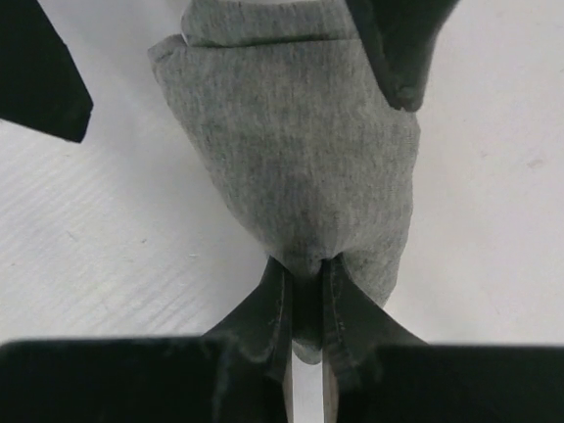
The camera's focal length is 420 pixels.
point (x=342, y=343)/the grey underwear seen at (x=300, y=155) closer to camera ... Point (x=342, y=343)
camera range to point (x=115, y=34) ... 159mm
sensor-to-point (x=19, y=72) distance ... 87mm
point (x=40, y=301) compared to point (x=299, y=228), nearer ... Point (x=299, y=228)
